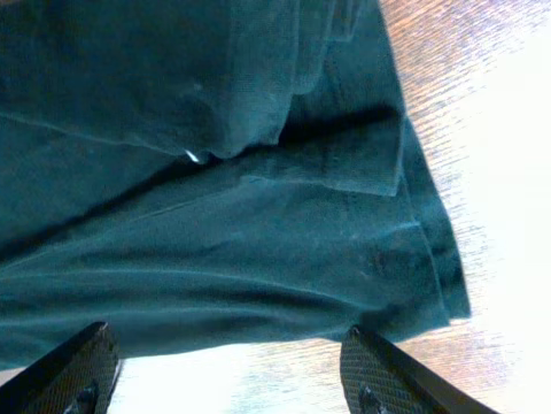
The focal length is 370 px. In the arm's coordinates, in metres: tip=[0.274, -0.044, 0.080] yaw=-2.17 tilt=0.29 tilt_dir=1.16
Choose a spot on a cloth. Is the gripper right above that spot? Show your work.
Cloth: pixel (53, 223)
Where the gripper would land: (283, 193)
Gap right in the picture: about -0.139 m
Gap up in the picture: about -0.040 m
Picture right, in the arm's axes = (cos(yaw), sin(yaw)) = (cos(-2.17), sin(-2.17)) = (-0.564, -0.826)
Picture up, in the arm's axes = (-sin(yaw), cos(yaw)) = (0.826, -0.564)
Move = gap right * picture right + gap up * picture up = -0.139 * (-0.564, -0.826) + (-0.040) * (0.826, -0.564) = (0.045, 0.137) m
Target = tip + move = (0.274, -0.044) + (0.045, 0.137) = (0.319, 0.093) m
Distance to move = sqrt(0.045^2 + 0.137^2) = 0.144 m
Lined up (within 0.02 m)? 0.144 >= 0.02, so no
